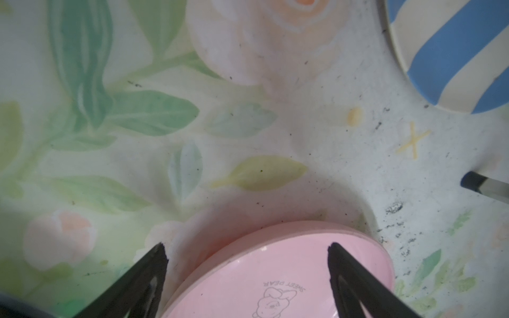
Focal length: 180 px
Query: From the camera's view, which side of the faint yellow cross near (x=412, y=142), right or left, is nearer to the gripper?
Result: Left.
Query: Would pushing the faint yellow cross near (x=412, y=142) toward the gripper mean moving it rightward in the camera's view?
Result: No.
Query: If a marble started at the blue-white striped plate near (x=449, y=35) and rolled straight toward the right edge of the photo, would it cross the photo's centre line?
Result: No.
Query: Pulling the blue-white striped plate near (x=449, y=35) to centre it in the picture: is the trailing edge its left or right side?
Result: Right.
